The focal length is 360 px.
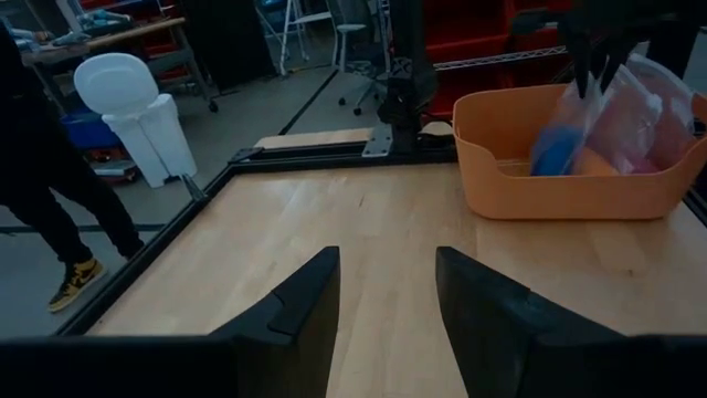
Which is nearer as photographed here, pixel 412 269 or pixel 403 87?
pixel 412 269

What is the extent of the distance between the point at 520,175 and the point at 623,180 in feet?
0.541

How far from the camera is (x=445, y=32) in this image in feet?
5.667

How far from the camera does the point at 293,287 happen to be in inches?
3.00

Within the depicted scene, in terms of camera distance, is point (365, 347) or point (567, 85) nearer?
point (365, 347)

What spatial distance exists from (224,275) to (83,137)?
111.13 inches

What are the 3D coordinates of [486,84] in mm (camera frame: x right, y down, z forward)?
(659, -592, 1793)

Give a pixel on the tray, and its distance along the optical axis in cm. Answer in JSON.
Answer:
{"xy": [574, 181], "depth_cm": 40.0}

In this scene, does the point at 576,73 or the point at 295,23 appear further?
the point at 295,23

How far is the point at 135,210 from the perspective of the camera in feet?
7.725

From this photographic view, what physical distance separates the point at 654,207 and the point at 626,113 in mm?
112

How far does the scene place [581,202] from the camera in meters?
0.419

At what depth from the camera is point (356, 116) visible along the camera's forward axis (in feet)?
9.561

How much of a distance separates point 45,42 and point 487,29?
3340 millimetres

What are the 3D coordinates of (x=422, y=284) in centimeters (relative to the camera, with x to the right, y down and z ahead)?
(7.6, 9.4, 40.8)

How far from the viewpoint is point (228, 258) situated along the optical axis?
515 millimetres

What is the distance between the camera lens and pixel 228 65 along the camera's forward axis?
408.4cm

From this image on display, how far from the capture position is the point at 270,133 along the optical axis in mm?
2987
